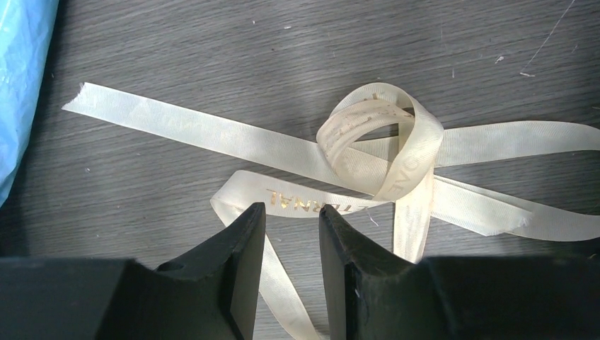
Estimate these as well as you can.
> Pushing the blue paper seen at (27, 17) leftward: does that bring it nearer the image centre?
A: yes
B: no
B: no
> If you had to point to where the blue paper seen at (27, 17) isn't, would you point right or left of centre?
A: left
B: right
B: right
